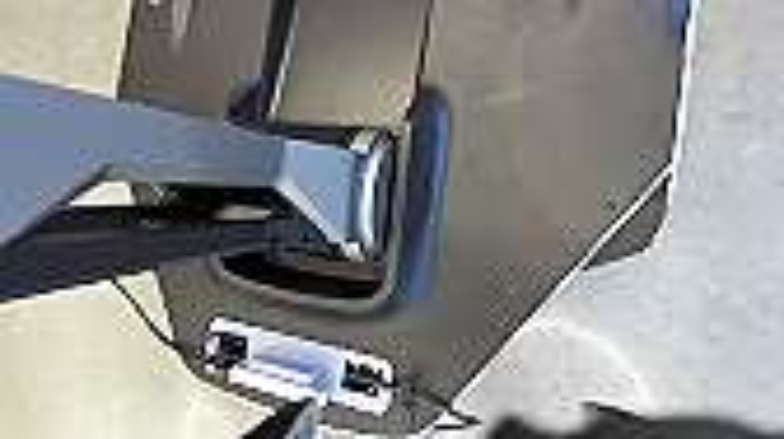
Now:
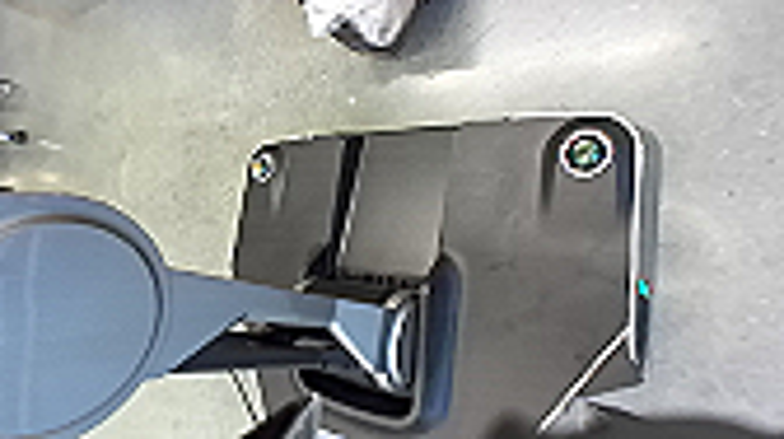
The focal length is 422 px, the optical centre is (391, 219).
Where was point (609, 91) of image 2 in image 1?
out of view
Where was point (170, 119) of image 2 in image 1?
out of view
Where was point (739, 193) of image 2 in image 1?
[738, 55]
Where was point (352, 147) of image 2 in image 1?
out of view
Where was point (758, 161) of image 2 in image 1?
[763, 18]
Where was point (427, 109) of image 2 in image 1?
out of view
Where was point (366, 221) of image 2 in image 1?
[312, 57]
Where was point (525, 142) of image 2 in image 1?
out of view
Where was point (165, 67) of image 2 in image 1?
out of view
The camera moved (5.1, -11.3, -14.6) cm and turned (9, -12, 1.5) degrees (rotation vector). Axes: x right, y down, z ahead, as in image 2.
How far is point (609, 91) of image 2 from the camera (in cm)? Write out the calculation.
In image 1: out of view, so can't triangulate
Depth by eye: about 73.1 cm
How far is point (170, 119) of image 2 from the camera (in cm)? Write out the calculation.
In image 1: out of view, so can't triangulate
Depth by eye: about 141.0 cm
